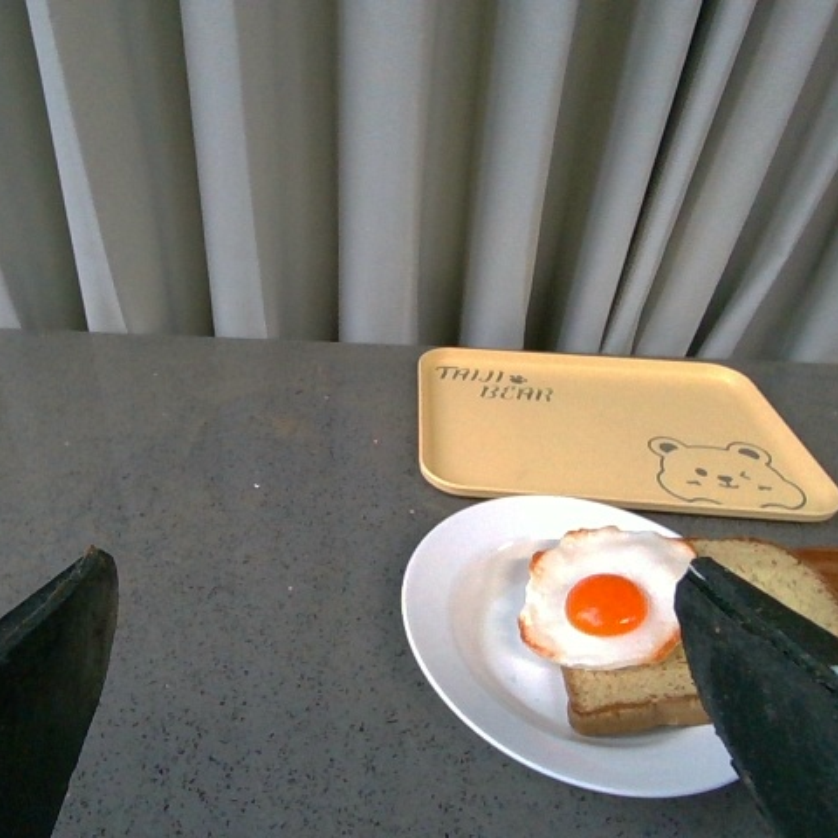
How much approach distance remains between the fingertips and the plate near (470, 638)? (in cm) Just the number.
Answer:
20.1
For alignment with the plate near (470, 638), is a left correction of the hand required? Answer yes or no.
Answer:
no
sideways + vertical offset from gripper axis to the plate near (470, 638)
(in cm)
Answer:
right: 7.1 / down: 22.7
